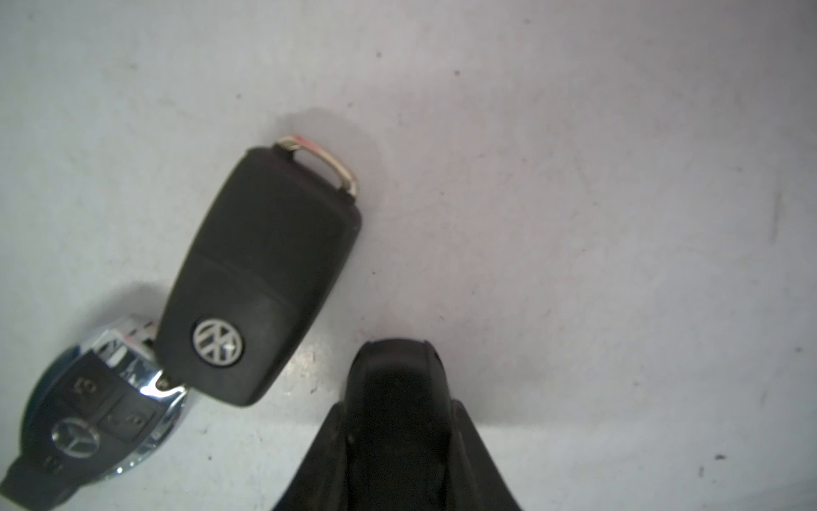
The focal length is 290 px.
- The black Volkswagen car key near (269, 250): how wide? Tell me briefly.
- Just about 33 mm.
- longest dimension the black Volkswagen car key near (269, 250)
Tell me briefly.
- It comes to about 67 mm.
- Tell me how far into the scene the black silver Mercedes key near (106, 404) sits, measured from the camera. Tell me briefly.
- Looks like 79 mm.
